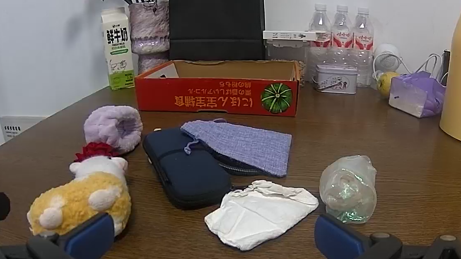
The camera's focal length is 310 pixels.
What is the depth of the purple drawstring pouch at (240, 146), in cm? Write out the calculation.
Physical span ~ 12.9 cm
Endpoints: (191, 136), (288, 156)
Span in pixels = sqrt((288 - 191)**2 + (156 - 136)**2) = 99 px
Depth = focal length * physical span / span in pixels = 310 * 12.9 / 99 = 40.4 cm
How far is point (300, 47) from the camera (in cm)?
73.1
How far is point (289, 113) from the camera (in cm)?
56.9
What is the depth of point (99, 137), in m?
0.411
